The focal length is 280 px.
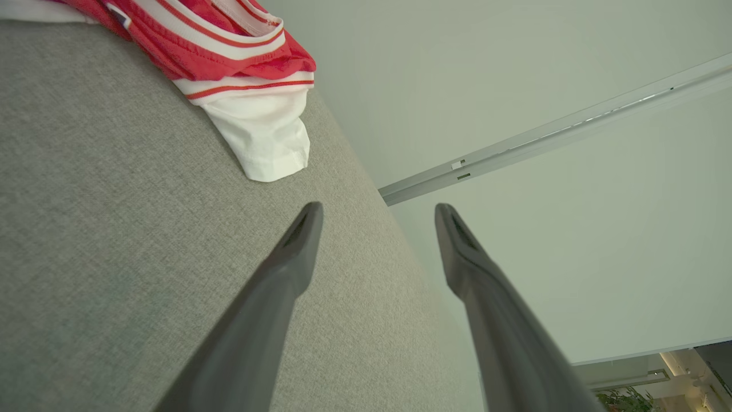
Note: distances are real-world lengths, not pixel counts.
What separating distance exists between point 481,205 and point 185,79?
772mm

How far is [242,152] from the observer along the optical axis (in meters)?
0.200

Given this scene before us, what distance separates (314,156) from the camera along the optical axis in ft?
1.003

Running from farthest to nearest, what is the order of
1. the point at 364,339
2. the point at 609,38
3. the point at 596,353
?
the point at 596,353
the point at 609,38
the point at 364,339

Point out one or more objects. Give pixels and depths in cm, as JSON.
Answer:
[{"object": "white sleeve", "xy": [263, 138], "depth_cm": 20.8}]

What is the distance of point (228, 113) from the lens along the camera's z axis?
0.625ft

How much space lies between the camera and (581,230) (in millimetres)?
788

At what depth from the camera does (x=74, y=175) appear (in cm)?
12.0

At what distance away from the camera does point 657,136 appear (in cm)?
63.0

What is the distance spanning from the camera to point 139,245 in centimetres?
13.6

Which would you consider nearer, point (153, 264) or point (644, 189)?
point (153, 264)

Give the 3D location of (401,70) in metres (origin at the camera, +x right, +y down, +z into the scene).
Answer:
(0.082, -0.290, 0.633)

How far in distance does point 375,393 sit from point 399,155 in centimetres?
57.1

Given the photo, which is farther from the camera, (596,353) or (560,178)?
(596,353)

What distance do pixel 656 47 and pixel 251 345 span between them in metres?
0.856

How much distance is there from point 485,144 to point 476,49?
0.222 m

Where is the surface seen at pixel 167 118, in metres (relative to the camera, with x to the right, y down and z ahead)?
(-0.120, -0.049, 0.166)

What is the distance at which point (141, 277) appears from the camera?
0.435 feet
